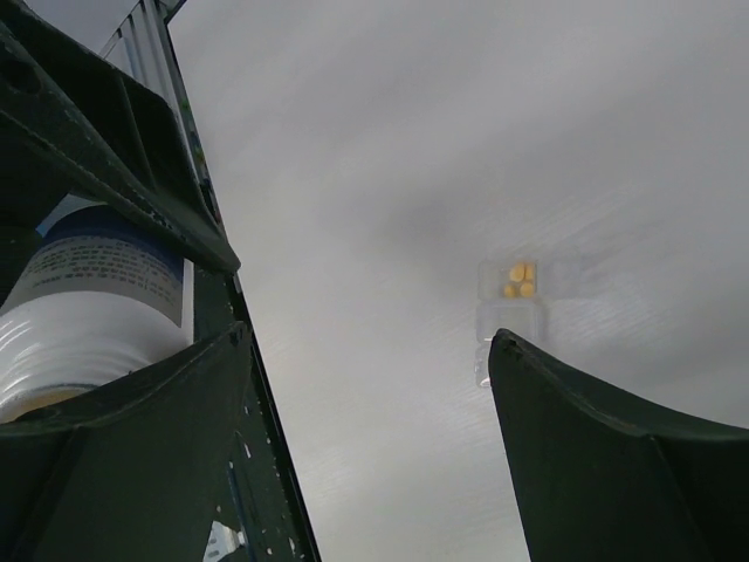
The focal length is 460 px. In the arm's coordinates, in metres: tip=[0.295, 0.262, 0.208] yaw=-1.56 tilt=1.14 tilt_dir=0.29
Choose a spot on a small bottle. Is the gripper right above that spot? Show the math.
Small bottle: pixel (97, 309)
Spot straight below the gripper: (518, 352)
Offset right in the image ≈ -0.041 m
Offset up in the image ≈ 0.003 m
Image right, in the arm's axes = (cos(yaw), sin(yaw)) = (cos(-1.56), sin(-1.56)) = (0.011, -1.000)
Image up, in the arm's axes = (-sin(yaw), cos(yaw)) = (1.000, 0.011)
Move = offset right * image right + offset up * image up = -0.041 * (0.011, -1.000) + 0.003 * (1.000, 0.011) = (0.003, 0.041) m
Target = tip + move = (0.295, 0.262) + (0.003, 0.041) = (0.298, 0.303) m
Length of the move = sqrt(0.003^2 + 0.041^2) = 0.041 m
Lined up (within 0.02 m)? 0.041 >= 0.02, so no
